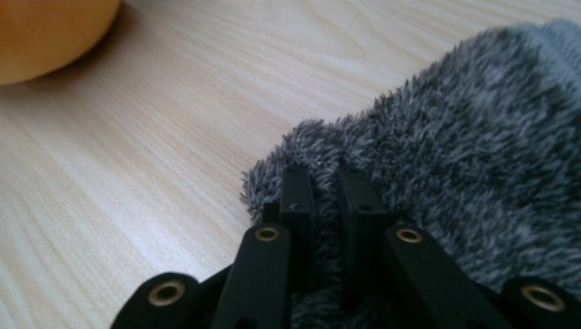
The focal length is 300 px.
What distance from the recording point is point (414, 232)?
0.221 feet

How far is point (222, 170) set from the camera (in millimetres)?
129

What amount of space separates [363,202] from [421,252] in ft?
0.06

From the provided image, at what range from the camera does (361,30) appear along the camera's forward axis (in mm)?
156

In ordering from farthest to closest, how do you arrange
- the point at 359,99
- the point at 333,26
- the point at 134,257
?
the point at 333,26
the point at 359,99
the point at 134,257

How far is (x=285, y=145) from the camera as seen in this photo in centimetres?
10.8

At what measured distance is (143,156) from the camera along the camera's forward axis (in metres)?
0.14

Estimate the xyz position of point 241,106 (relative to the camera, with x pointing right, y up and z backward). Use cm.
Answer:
(-2.3, 2.8, -14.3)

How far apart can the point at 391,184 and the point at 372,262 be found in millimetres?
28

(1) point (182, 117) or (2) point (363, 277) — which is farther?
(1) point (182, 117)

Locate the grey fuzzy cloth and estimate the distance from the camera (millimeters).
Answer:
(466, 137), 89 millimeters

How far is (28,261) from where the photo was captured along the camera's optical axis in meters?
0.12

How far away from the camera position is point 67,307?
112mm

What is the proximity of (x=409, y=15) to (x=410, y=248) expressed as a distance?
141 millimetres

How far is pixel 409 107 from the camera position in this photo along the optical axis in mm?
97

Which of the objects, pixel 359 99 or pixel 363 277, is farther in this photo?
pixel 359 99

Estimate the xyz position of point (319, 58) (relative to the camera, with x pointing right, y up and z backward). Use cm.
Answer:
(1.5, 5.4, -15.1)

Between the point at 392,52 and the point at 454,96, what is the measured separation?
63 mm
